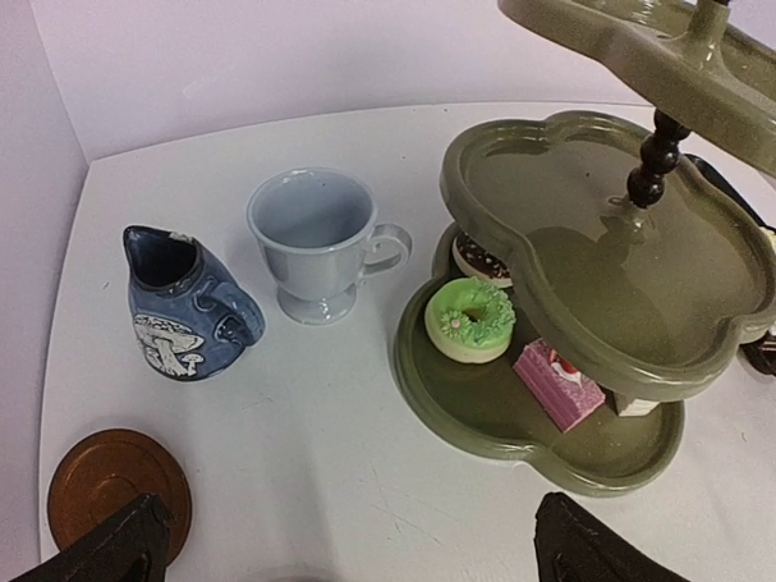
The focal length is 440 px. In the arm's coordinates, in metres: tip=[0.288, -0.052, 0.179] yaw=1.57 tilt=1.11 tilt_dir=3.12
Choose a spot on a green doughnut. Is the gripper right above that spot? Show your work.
Green doughnut: at (471, 314)
Where the gripper would land: (342, 566)
Gap right in the image ≈ 0.095 m
Gap up in the image ≈ 0.176 m
Image right, in the arm's axes = (cos(yaw), sin(yaw)) = (cos(1.57), sin(1.57)) = (0.001, 1.000)
Image up, in the arm's axes = (-sin(yaw), cos(yaw)) = (-1.000, 0.001)
Move = gap right × image right + gap up × image up = 0.095 × (0.001, 1.000) + 0.176 × (-1.000, 0.001) = (-0.176, 0.095) m
Target = tip + move = (0.288, -0.052) + (-0.176, 0.095) = (0.112, 0.043) m
Length of the move = √((-0.176)² + 0.095²) = 0.200 m
Lined up (within 0.02 m)? 0.200 ≥ 0.02, so no
